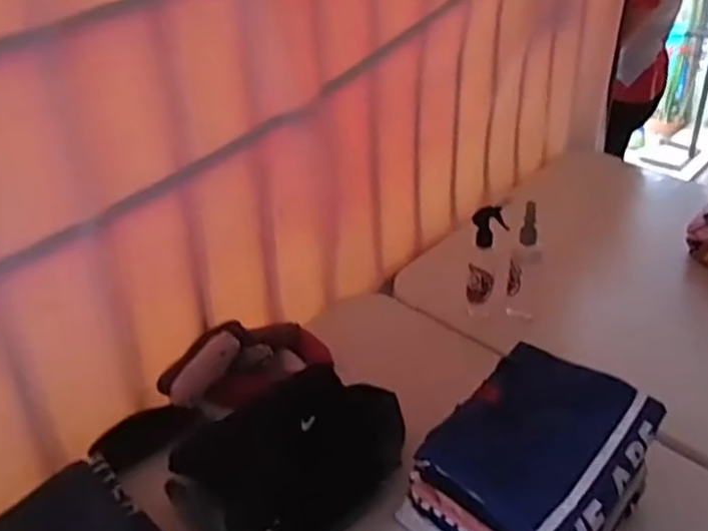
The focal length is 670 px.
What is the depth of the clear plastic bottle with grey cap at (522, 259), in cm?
108.0
